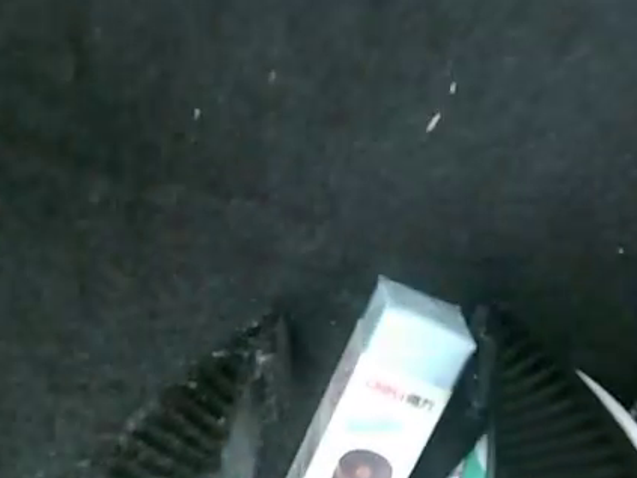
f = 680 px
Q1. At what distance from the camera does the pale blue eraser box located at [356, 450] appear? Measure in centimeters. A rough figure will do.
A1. The camera is 12 centimeters from the pale blue eraser box located at [356, 450].

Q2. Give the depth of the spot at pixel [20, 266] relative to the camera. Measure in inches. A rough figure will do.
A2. Estimated at 5 inches.

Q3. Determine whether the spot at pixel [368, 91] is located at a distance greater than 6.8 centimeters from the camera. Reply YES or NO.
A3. YES.

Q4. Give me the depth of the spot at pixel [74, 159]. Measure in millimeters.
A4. It's 114 millimeters away.

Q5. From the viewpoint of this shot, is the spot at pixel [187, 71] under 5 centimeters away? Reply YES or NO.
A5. NO.

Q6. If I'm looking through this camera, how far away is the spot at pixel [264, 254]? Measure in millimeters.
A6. Maybe 119 millimeters.

